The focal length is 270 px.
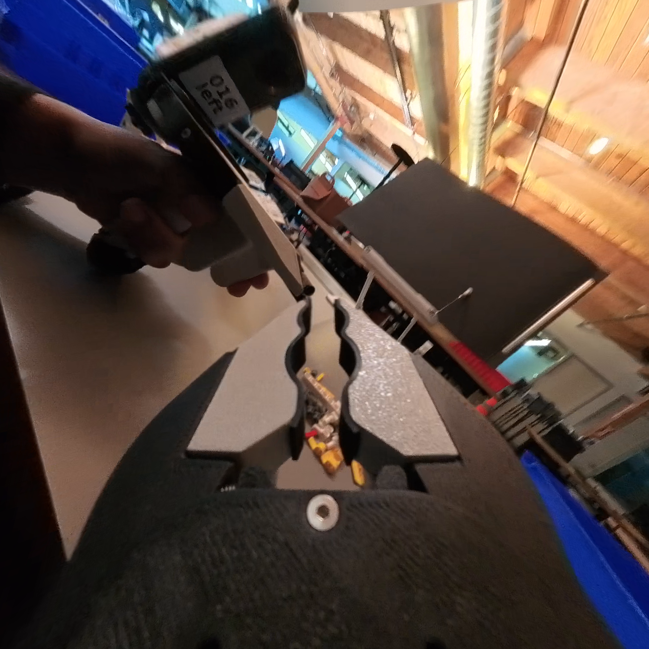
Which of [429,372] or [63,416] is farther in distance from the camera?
[63,416]

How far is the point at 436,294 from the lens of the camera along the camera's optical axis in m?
0.532

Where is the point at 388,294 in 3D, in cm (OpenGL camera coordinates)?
(49.8, 22.9, -210.7)

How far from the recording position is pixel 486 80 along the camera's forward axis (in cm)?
257.2

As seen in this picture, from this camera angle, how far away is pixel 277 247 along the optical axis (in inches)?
5.84

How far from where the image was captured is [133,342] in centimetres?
17.2

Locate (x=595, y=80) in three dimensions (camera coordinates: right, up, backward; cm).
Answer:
(251.3, 226.5, -252.9)

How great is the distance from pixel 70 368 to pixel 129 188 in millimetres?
114

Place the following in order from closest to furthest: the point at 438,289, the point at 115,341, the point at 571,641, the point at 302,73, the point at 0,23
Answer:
the point at 571,641, the point at 115,341, the point at 302,73, the point at 0,23, the point at 438,289

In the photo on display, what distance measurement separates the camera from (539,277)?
511mm

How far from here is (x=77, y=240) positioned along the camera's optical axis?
203 mm

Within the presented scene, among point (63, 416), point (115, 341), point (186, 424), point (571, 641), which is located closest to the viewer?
point (571, 641)

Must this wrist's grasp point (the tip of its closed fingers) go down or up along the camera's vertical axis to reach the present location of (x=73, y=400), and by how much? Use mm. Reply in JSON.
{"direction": "down", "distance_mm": 49}

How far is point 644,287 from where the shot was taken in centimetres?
403.3

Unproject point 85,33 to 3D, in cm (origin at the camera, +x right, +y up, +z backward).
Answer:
(-29.1, 35.5, -33.2)

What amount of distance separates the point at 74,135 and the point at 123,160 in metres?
0.033

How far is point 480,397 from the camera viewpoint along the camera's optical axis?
1.818 metres

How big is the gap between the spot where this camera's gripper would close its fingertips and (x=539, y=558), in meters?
0.125

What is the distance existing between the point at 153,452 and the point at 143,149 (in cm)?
17.9

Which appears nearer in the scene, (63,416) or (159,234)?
(63,416)

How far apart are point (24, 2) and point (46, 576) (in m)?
0.533

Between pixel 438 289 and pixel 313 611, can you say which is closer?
pixel 313 611

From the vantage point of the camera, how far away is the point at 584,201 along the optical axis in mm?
3486

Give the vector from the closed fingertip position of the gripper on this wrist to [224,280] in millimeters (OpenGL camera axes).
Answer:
(-72, 18, -43)

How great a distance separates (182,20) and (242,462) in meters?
6.426

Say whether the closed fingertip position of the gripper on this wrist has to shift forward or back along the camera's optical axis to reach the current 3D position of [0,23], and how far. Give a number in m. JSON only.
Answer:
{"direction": "forward", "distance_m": 0.146}

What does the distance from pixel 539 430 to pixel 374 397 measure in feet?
20.808
